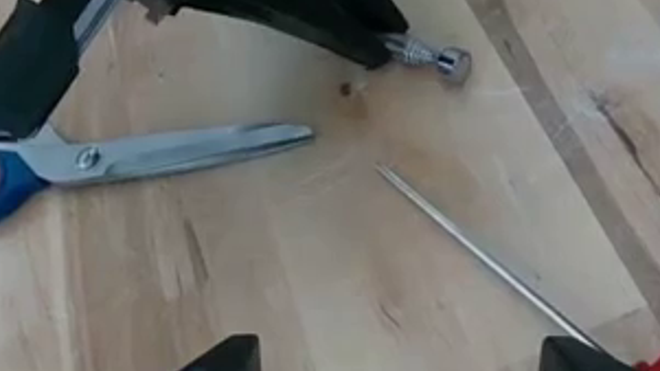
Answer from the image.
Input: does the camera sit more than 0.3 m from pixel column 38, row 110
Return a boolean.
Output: False
